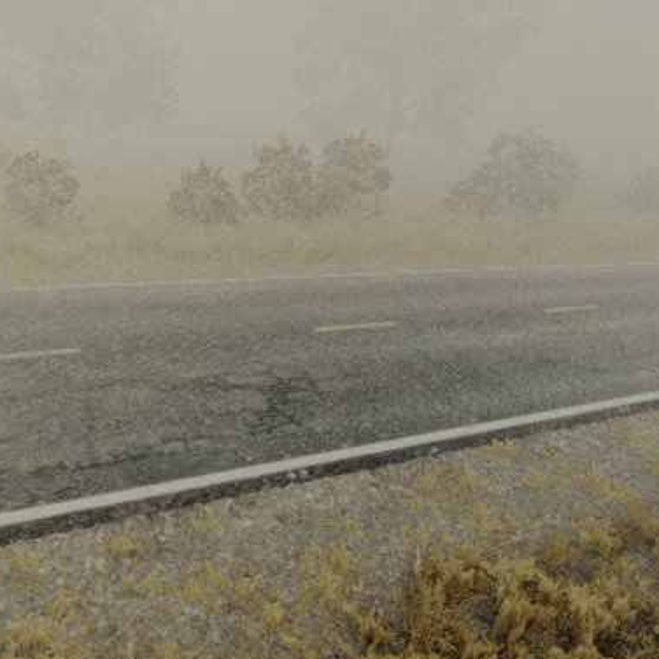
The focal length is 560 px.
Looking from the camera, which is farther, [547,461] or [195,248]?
[195,248]

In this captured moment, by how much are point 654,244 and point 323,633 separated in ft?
80.6

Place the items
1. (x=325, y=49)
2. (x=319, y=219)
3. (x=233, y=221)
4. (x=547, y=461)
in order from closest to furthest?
1. (x=547, y=461)
2. (x=233, y=221)
3. (x=319, y=219)
4. (x=325, y=49)

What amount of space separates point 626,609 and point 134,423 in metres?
5.64

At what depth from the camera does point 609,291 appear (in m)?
15.6

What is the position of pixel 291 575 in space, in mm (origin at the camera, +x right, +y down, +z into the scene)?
(-361, 2362, 5058)

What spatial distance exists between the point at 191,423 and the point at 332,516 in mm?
2248

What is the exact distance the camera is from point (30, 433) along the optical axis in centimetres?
631

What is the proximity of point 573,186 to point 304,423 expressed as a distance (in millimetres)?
30258

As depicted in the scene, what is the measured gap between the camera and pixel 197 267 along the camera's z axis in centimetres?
1431

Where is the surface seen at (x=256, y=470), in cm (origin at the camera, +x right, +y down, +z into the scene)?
(-85, 166, 633)

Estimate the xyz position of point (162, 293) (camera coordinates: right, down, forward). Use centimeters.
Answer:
(-348, -69, 1164)

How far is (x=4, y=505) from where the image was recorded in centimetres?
520

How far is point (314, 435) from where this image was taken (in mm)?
7168

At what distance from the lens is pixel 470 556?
16.9 feet

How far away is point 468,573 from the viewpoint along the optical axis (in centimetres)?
492

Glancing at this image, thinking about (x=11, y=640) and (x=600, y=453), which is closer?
(x=11, y=640)

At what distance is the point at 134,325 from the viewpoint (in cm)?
971

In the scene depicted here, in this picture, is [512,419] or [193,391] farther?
[512,419]

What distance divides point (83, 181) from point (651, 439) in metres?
21.8

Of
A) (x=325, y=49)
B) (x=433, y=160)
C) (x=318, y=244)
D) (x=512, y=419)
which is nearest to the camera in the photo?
(x=512, y=419)

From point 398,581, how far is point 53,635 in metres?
3.11

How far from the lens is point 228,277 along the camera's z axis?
13.9m
